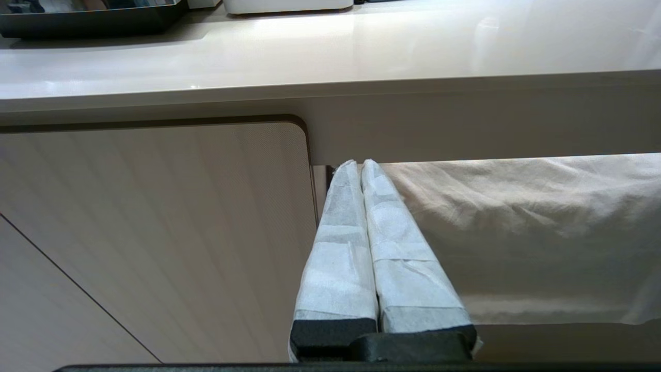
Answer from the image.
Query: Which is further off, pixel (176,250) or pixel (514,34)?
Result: pixel (176,250)
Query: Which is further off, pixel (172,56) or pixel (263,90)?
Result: pixel (172,56)
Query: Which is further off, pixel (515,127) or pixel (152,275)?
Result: pixel (152,275)
